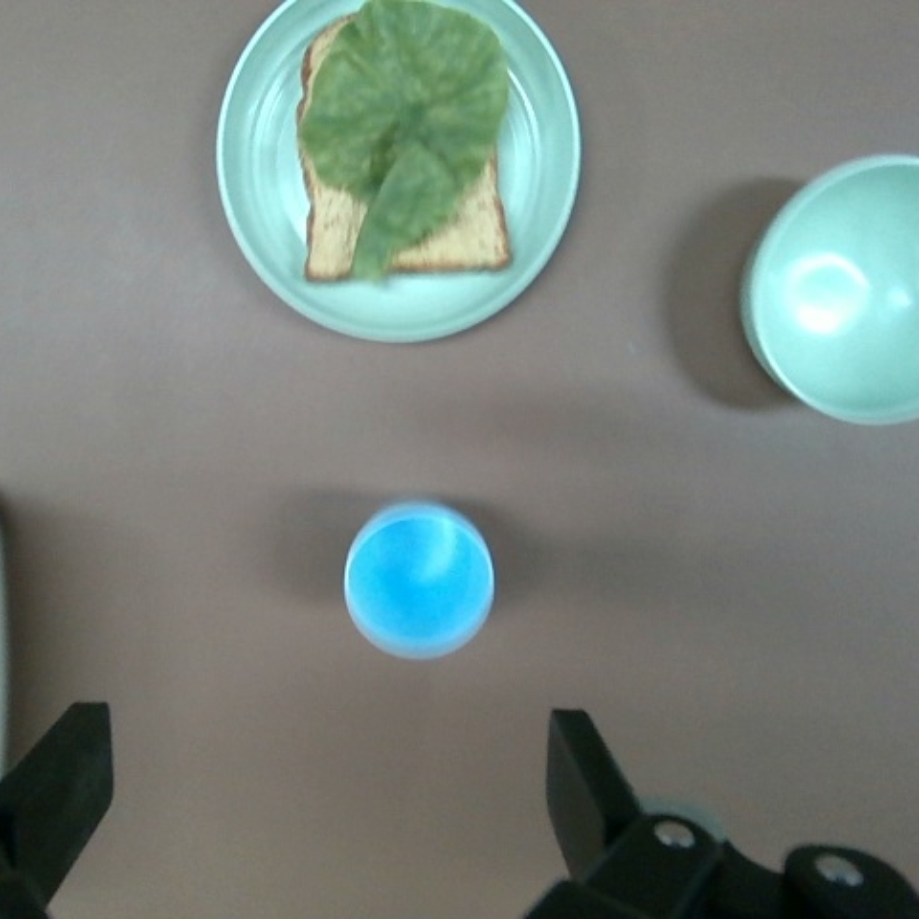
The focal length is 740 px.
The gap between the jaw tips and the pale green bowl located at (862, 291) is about 42.7 centimeters.
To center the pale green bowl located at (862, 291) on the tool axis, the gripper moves 29.2 centimeters right and 14.1 centimeters up.
